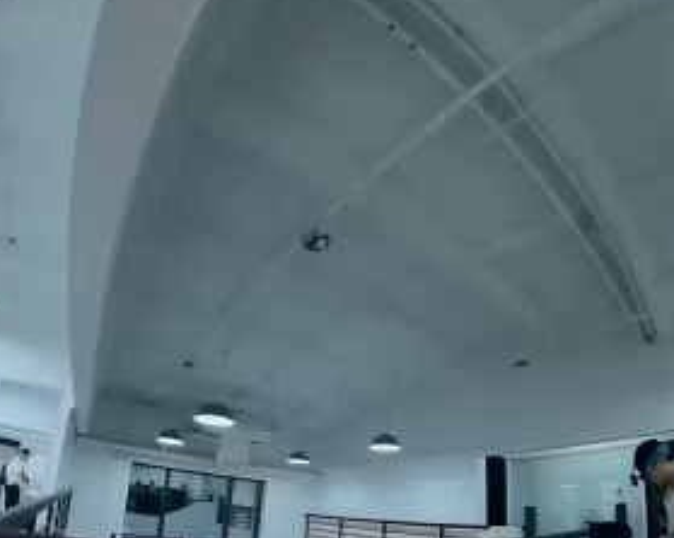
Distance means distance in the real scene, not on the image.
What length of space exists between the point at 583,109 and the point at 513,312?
8.300ft

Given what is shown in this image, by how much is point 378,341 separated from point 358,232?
1.84 meters

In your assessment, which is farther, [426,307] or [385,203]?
[426,307]

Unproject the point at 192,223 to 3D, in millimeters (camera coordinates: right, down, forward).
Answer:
(-1272, -452, 3267)

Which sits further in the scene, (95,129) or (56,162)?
(56,162)

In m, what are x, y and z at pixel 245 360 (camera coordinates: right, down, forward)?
(-1.312, 1.254, 4.996)

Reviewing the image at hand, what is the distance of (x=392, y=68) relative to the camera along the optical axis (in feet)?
7.46

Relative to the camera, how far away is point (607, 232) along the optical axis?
2868 mm

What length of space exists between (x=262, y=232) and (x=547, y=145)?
232.5 centimetres

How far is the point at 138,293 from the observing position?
3.97m

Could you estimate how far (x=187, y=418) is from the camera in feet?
19.50

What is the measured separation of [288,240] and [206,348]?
2.37m

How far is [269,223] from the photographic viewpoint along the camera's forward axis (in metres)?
3.29

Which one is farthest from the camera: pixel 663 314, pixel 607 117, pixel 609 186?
pixel 663 314

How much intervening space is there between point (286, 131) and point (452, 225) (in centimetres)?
158.3

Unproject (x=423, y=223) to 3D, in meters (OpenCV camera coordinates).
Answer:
(0.740, -0.410, 3.251)

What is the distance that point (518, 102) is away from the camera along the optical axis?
223.4cm

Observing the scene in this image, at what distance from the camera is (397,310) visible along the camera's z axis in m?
4.18

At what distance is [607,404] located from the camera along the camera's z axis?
4.20m

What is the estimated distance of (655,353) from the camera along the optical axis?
4.07 m

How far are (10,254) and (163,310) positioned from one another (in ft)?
6.51

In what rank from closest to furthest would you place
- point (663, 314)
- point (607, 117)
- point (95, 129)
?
point (95, 129) < point (607, 117) < point (663, 314)

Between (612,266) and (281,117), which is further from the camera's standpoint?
(612,266)
